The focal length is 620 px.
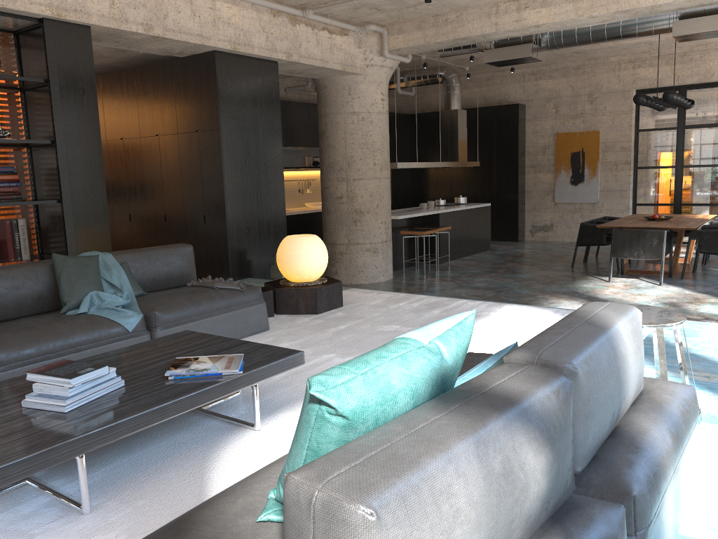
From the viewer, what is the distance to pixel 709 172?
12.1 m

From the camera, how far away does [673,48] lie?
1187 centimetres

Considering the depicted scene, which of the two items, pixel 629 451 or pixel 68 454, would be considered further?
pixel 68 454

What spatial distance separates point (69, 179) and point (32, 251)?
0.91 m

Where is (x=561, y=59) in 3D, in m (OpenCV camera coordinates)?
(4.13, -4.28, 12.68)

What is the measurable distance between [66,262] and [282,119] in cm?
797

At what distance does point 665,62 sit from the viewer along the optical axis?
12.1 metres

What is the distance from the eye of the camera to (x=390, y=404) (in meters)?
1.31

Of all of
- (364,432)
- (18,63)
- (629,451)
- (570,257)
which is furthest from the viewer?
(570,257)

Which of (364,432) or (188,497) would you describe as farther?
(188,497)

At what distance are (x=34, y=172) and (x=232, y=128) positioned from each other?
2143 millimetres

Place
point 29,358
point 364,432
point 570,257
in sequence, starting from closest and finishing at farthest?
point 364,432, point 29,358, point 570,257

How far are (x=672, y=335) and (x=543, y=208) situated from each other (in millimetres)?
9941

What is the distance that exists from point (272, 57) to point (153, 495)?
19.8 ft

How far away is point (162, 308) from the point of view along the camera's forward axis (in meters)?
4.06

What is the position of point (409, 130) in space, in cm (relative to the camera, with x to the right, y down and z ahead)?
(122, -336, 1509)

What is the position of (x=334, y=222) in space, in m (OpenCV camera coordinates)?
(-0.37, -0.70, 9.32)

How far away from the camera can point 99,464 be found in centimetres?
260

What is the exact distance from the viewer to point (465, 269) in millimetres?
10302

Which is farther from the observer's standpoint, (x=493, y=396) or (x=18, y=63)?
(x=18, y=63)

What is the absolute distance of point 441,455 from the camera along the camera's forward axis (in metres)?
1.13

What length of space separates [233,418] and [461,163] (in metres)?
9.65

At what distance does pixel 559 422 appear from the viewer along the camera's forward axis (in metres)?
1.44
